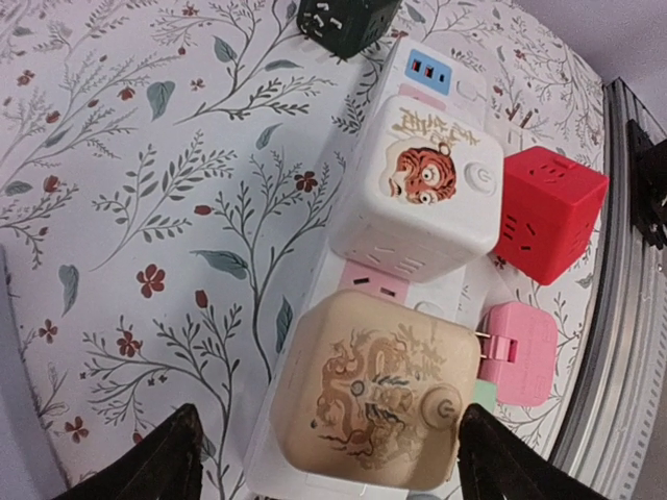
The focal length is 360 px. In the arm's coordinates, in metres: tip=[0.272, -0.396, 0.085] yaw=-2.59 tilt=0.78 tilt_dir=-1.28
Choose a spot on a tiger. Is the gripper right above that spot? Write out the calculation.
Tiger: pixel (424, 176)
Spot straight below the gripper: (331, 428)
Error right in the picture ≈ 0.032 m
Error up in the picture ≈ 0.081 m
Picture right, in the arm's axes = (cos(yaw), sin(yaw)) = (cos(-2.59), sin(-2.59)) = (-0.852, -0.524)
Picture up, in the arm's axes = (-sin(yaw), cos(yaw)) = (0.524, -0.852)
Move = error right · picture right + error up · picture up = 0.032 · (-0.852, -0.524) + 0.081 · (0.524, -0.852) = (0.015, -0.086) m
Goal = tip + move = (0.272, -0.396) + (0.015, -0.086) = (0.287, -0.482) m
Length of the move = √(0.015² + (-0.086)²) = 0.087 m
Lined up (within 0.02 m)? 0.087 ≥ 0.02, so no
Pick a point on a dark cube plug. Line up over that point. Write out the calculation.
Dark cube plug: pixel (344, 26)
Spot straight below the gripper: (331, 428)
Error right in the picture ≈ 0.024 m
Error up in the picture ≈ 0.237 m
Picture right, in the arm's axes = (cos(yaw), sin(yaw)) = (cos(-2.59), sin(-2.59)) = (-0.852, -0.524)
Picture up, in the arm's axes = (-sin(yaw), cos(yaw)) = (0.524, -0.852)
Move = error right · picture right + error up · picture up = 0.024 · (-0.852, -0.524) + 0.237 · (0.524, -0.852) = (0.104, -0.214) m
Goal = tip + move = (0.272, -0.396) + (0.104, -0.214) = (0.376, -0.610) m
Length of the move = √(0.104² + (-0.214)²) = 0.238 m
Already lined up (within 0.02 m)? 0.238 ≥ 0.02, so no
